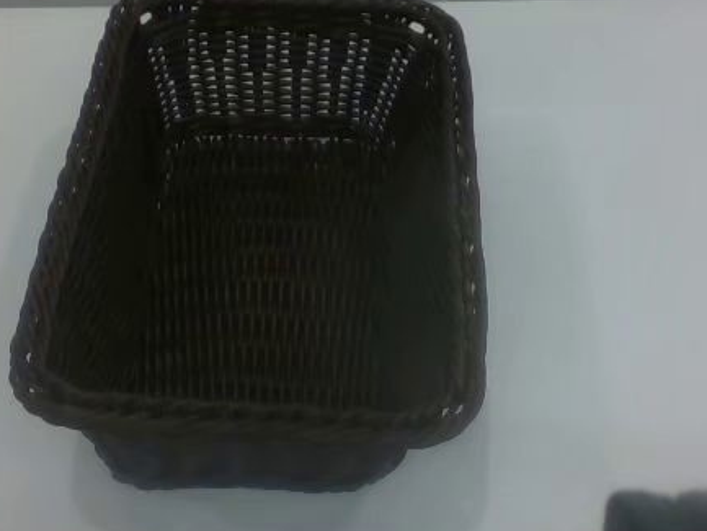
Q: Find a black basket. Give the pixel, then the depth in millimetres.
A: (x=260, y=231), 572 mm
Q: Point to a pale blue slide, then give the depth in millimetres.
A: There isn't a pale blue slide in this view.
Q: The spot at (x=265, y=183) is how far from the camera? Give it in millimetres. Use a full sentence.
A: The estimated depth of the spot at (x=265, y=183) from the camera is 599 mm.
